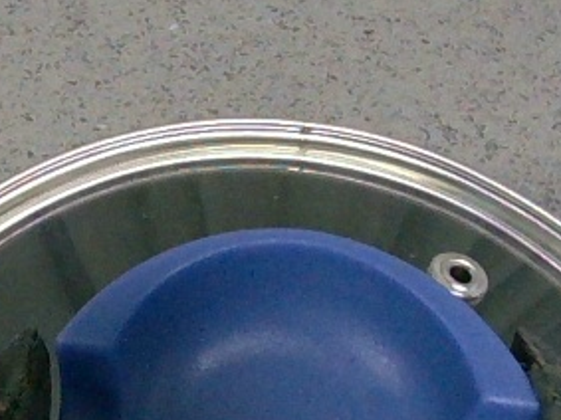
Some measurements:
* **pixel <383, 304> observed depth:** 4 inches.
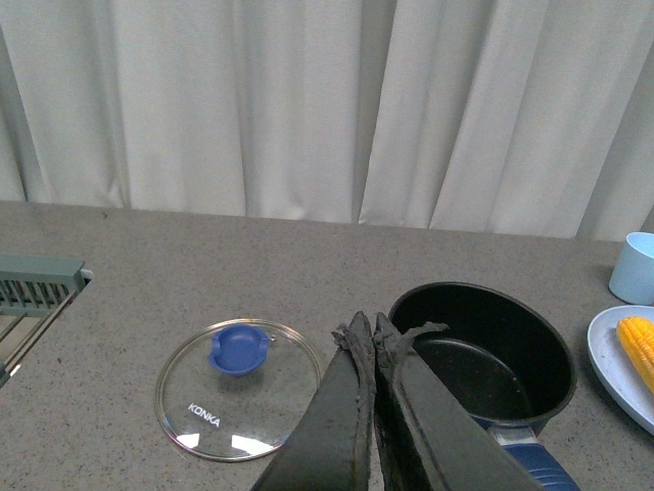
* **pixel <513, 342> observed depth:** 17 inches.
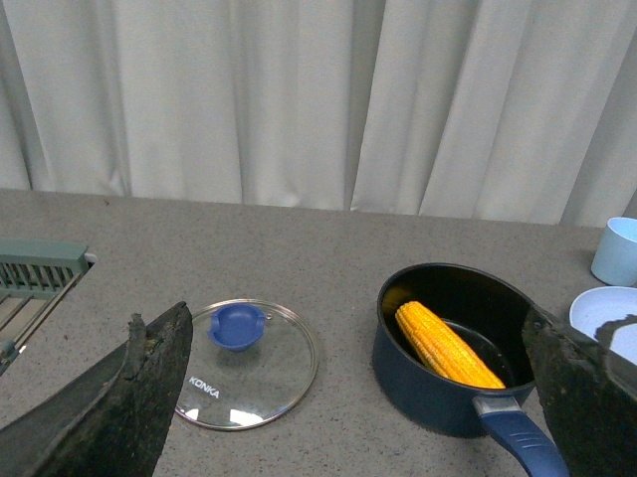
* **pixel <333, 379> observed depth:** 16 inches.
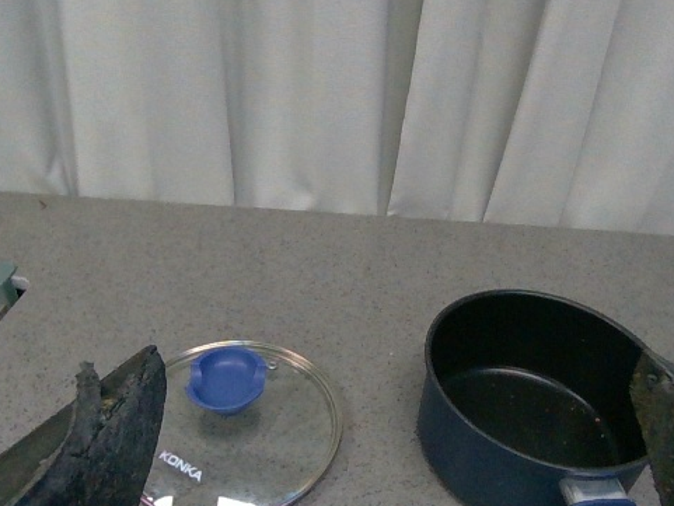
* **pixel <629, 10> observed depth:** 23 inches.
